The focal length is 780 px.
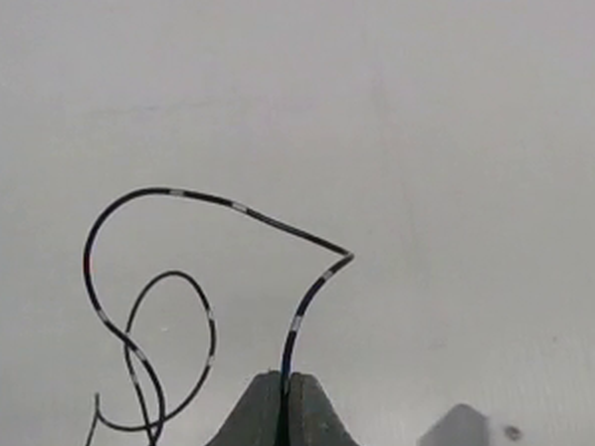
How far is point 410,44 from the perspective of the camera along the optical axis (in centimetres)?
55.2

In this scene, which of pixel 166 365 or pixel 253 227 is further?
pixel 253 227

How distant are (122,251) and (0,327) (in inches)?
3.21

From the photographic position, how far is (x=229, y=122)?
0.501 m

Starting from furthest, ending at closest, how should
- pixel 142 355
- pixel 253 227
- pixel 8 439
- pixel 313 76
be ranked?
pixel 313 76
pixel 253 227
pixel 142 355
pixel 8 439

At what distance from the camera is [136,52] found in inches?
19.70

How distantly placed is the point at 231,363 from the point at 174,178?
120 millimetres

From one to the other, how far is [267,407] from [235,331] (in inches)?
13.73

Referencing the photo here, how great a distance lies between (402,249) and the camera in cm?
50.4

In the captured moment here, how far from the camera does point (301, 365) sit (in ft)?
1.528

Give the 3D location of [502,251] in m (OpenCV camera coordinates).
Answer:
(0.134, 0.020, 0.521)

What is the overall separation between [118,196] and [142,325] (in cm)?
8.1

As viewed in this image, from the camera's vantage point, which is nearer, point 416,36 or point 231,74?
point 231,74

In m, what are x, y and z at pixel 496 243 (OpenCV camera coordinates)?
(0.130, 0.014, 0.522)

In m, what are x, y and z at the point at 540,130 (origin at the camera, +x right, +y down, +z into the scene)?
(0.168, -0.065, 0.557)

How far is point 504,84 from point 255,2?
7.24 inches

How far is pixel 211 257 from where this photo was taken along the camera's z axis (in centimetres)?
47.2

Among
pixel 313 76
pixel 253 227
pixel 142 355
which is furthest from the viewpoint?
pixel 313 76

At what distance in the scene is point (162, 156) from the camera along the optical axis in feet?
1.587

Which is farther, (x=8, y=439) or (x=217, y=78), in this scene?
(x=217, y=78)

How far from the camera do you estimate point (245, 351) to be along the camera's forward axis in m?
0.460

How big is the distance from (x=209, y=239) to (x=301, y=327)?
0.255 ft

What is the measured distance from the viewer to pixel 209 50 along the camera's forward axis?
20.20 inches
